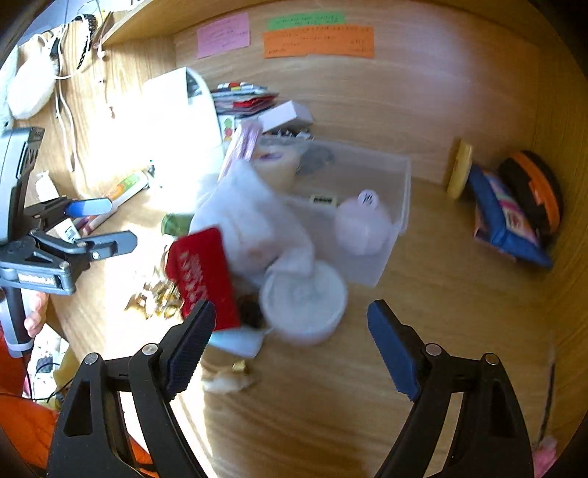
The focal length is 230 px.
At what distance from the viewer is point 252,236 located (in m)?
0.16

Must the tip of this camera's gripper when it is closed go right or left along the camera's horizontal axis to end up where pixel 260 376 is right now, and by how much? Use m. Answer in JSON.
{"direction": "left", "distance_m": 0.024}

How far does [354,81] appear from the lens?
30.8 cm

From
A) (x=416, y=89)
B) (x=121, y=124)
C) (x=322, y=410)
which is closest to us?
(x=322, y=410)

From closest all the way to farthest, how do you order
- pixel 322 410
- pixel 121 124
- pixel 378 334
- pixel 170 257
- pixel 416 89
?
1. pixel 378 334
2. pixel 322 410
3. pixel 170 257
4. pixel 416 89
5. pixel 121 124

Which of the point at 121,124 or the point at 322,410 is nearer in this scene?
the point at 322,410

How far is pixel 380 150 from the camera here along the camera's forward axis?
36.8 centimetres

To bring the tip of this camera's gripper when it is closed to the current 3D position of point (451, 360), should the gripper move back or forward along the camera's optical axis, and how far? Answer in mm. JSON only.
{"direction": "back", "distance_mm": 71}

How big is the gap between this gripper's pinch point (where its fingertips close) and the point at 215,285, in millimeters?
61

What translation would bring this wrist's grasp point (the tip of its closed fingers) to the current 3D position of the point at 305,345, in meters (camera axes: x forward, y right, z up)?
(0.032, 0.009, -0.042)

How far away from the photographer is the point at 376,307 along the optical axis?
9.8 centimetres

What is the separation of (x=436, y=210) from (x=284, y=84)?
35.5 centimetres

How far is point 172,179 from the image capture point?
40.6cm

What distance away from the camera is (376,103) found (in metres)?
0.32

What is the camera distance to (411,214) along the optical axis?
11.08 inches

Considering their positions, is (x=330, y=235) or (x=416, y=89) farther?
(x=416, y=89)

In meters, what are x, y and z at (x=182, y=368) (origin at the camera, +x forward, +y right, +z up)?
(0.067, -0.040, -0.047)

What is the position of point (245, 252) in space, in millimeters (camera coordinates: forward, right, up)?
(164, -34, -7)

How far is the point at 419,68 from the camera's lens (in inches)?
9.44

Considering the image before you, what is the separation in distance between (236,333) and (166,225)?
0.483 ft

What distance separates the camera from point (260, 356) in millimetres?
154

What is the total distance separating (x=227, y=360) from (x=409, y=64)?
459mm

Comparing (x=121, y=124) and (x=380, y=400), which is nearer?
(x=380, y=400)

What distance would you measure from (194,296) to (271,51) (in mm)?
442

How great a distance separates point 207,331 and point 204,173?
393 mm

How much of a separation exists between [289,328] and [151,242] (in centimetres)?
22.8

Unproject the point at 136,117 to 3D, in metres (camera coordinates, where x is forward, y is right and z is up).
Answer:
(0.361, -0.351, 0.284)
